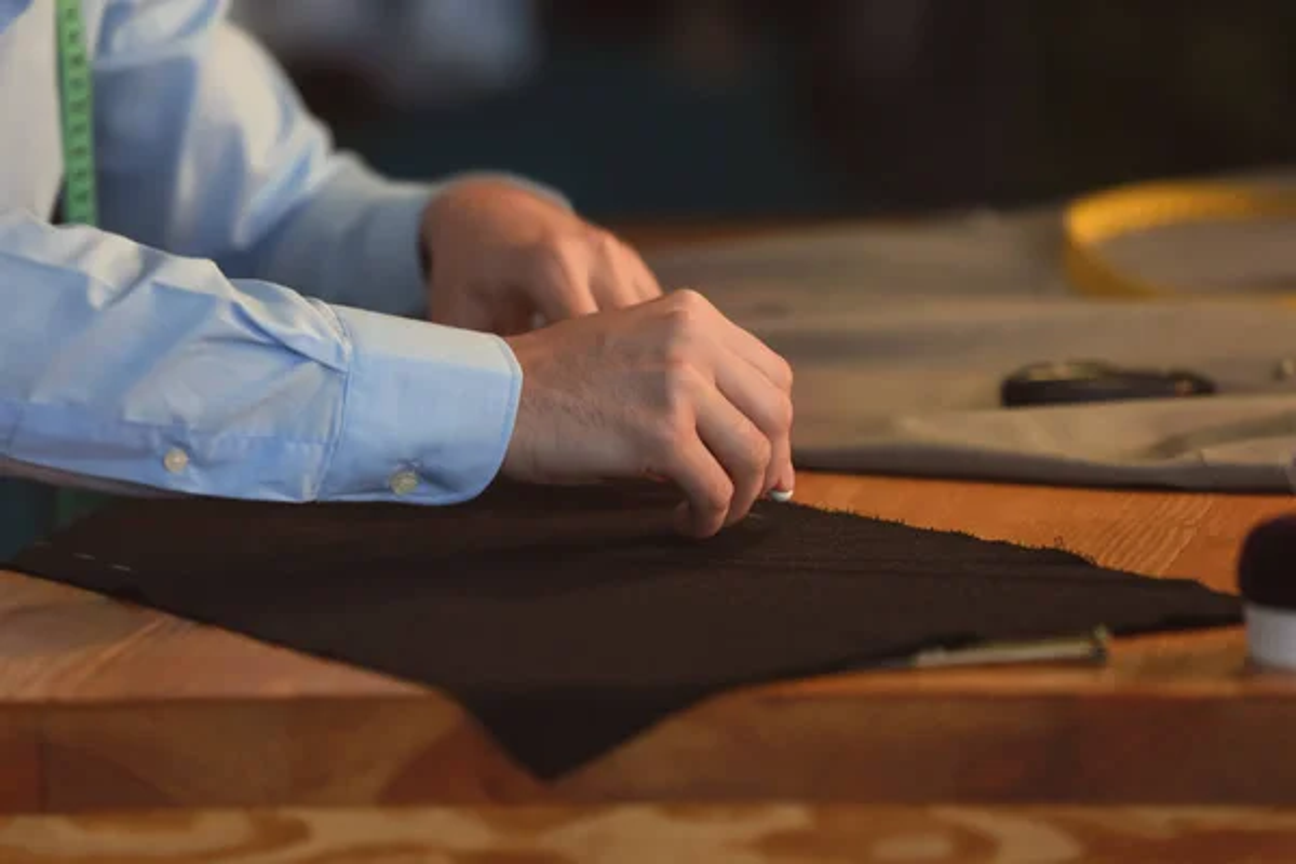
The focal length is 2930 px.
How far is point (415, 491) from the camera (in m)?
1.352
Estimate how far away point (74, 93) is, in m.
1.700
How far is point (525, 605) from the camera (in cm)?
122.2
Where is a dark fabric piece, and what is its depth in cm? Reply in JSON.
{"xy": [597, 601], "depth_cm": 122.5}
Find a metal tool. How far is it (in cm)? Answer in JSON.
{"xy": [1016, 653], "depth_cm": 115.0}
